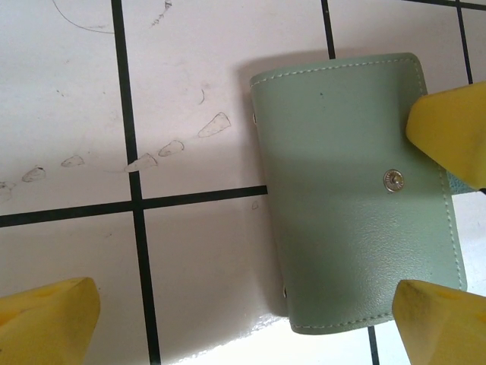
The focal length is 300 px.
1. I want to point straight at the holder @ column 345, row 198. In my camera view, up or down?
up
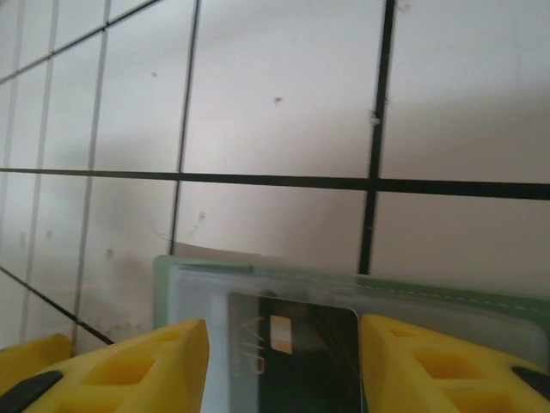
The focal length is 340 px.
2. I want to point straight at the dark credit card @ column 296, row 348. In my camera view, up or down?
down
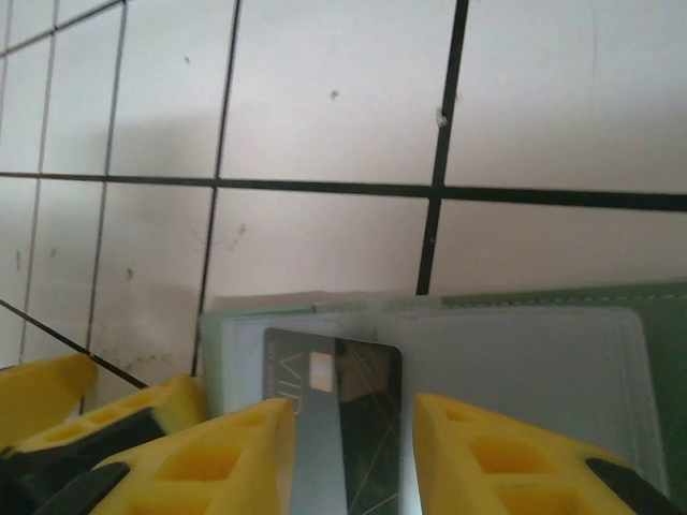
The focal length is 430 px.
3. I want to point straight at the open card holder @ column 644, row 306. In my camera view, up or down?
up
